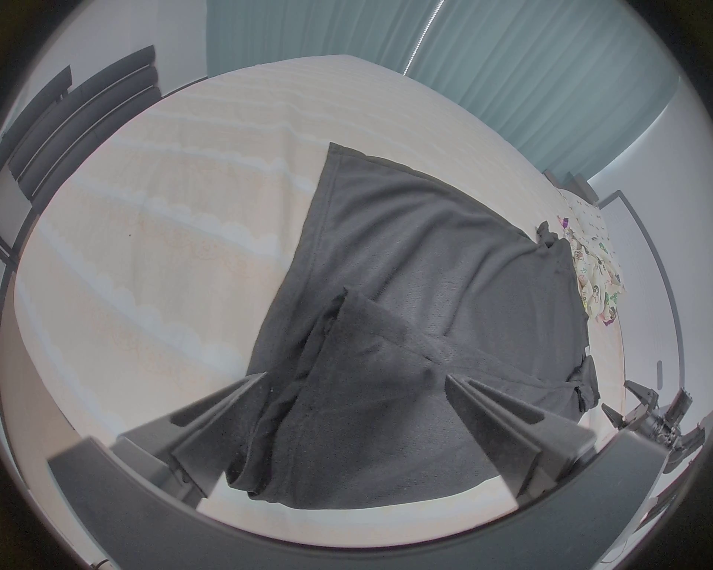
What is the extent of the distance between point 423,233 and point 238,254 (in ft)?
0.505

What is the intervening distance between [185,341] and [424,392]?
15.2cm

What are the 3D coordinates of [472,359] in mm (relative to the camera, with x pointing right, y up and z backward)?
(95, -61, -138)

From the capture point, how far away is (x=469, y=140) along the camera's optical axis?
39.2cm

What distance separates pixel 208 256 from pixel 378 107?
0.401m

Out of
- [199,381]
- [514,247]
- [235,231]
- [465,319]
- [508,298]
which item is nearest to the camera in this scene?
[199,381]

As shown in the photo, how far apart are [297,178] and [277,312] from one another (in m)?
0.125

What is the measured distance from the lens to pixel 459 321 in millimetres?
149

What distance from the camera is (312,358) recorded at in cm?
10.2

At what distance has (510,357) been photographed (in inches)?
6.02

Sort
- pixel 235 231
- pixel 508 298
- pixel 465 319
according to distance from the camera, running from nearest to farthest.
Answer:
pixel 235 231 → pixel 465 319 → pixel 508 298

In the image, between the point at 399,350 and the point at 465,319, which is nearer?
the point at 399,350

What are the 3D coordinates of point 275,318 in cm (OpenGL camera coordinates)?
(-4.7, -2.0, -10.8)

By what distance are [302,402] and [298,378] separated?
0.53 inches

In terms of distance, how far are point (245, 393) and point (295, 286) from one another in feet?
0.226

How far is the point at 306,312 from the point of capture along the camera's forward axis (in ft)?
0.373

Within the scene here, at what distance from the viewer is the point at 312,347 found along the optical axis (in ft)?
0.340

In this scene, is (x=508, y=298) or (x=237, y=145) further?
(x=508, y=298)

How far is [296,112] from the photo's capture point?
21.0 cm

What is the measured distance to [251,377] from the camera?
0.083m

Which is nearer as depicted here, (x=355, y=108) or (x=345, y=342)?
(x=345, y=342)

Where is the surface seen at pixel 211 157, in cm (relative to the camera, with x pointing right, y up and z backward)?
(-14.3, 12.6, -14.1)

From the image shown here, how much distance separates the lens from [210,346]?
0.301 ft
